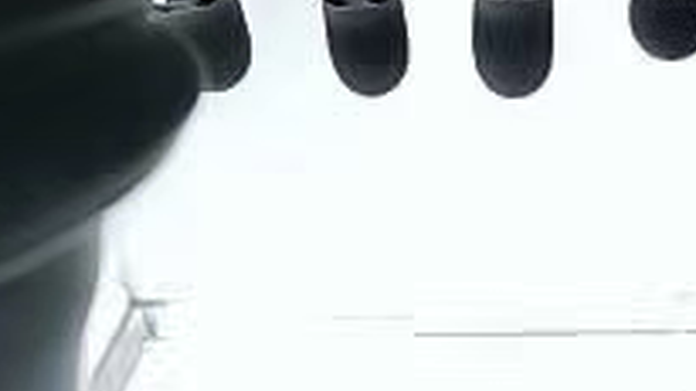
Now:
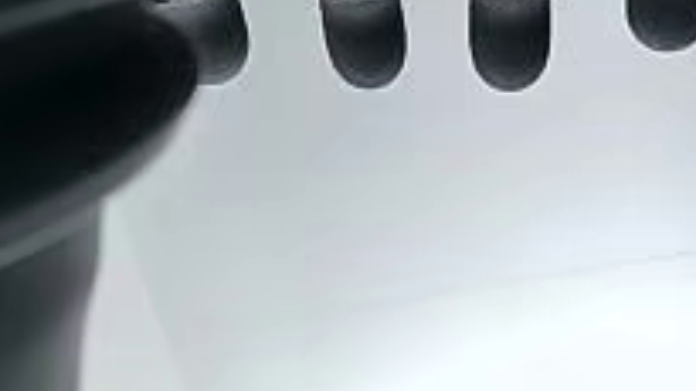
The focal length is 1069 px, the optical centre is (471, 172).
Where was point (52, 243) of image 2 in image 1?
on the gripper
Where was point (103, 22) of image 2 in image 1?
on the gripper
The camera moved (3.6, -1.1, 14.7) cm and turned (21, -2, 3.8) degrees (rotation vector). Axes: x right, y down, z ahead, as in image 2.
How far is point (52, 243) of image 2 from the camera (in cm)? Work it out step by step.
In image 1: it moves with the camera, so can't triangulate
Estimated depth ≈ 6.1 cm
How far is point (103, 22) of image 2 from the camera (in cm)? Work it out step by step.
In image 1: it moves with the camera, so can't triangulate
Estimated depth ≈ 6.1 cm
